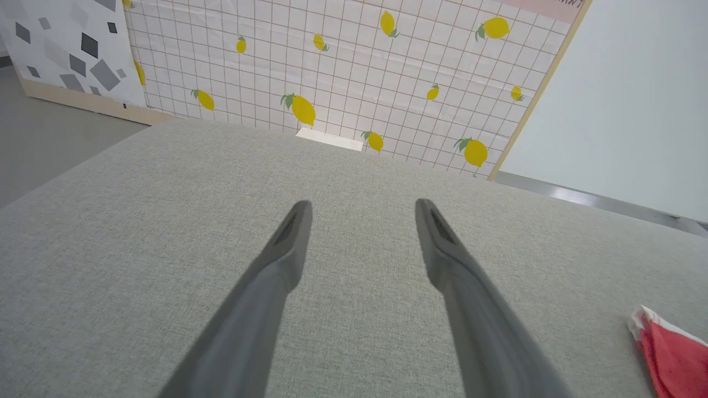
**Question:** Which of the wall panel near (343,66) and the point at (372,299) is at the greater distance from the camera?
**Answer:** the wall panel near (343,66)

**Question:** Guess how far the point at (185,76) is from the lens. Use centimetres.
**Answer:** about 88.0 centimetres

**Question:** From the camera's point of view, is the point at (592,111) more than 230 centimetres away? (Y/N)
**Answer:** N

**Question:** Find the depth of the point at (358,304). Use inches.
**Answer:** about 7.9 inches

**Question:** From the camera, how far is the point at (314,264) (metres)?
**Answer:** about 0.221 metres

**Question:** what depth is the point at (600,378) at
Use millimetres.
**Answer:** about 184 millimetres

